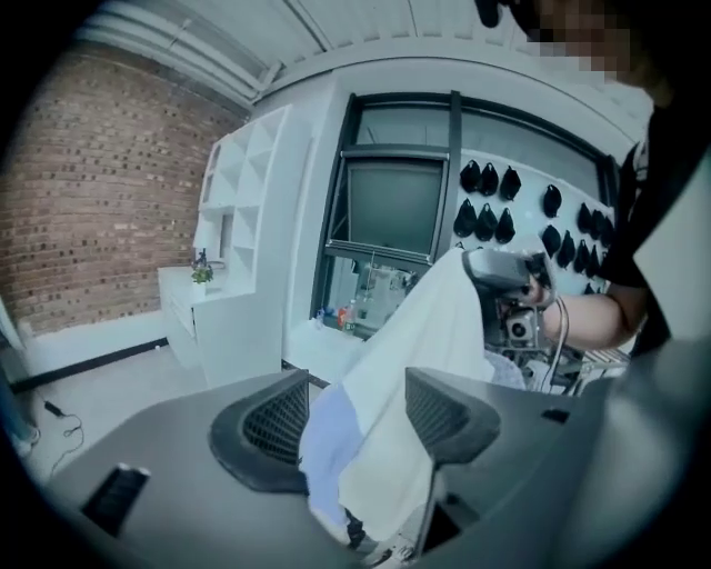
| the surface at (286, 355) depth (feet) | 4 |
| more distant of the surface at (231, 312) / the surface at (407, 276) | surface at (407, 276) |
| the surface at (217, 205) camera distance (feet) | 3 |
